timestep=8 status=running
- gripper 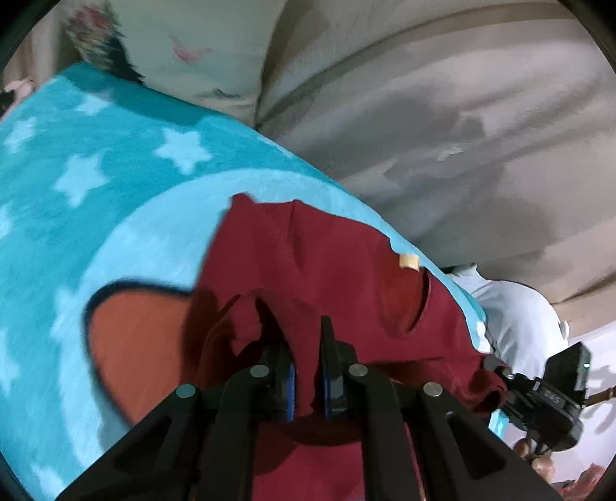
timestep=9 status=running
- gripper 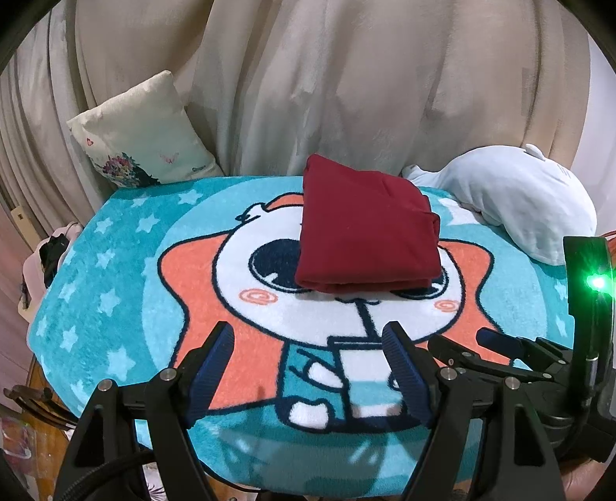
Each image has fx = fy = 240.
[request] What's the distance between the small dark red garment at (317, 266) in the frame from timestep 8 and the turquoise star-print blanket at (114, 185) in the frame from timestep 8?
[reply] Around 19.4 cm, point to point.
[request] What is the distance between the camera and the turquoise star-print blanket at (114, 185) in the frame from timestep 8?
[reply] Around 15.4 cm.
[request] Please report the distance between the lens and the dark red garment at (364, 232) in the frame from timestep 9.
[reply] Somewhere near 28.9 cm.
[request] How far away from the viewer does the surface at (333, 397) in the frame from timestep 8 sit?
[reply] I'd estimate 6.6 cm.
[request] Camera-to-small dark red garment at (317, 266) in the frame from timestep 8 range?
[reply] Its depth is about 18.9 cm.
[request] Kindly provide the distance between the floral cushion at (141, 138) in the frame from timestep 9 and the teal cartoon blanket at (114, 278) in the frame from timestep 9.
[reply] It comes to 28.4 cm.
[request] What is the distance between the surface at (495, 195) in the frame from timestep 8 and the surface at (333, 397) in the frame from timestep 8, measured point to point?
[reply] Looks like 35.6 cm.
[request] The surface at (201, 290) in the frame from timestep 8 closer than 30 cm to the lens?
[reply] yes
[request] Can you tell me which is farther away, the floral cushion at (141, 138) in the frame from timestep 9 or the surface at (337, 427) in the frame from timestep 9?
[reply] The floral cushion at (141, 138) in the frame from timestep 9 is further.
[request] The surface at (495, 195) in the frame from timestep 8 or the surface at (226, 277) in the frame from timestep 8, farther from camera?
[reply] The surface at (495, 195) in the frame from timestep 8 is the farther one.
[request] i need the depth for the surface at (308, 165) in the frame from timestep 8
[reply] Its depth is about 28.0 cm.
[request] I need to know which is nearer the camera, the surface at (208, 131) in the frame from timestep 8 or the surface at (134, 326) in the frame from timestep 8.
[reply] The surface at (134, 326) in the frame from timestep 8 is closest.
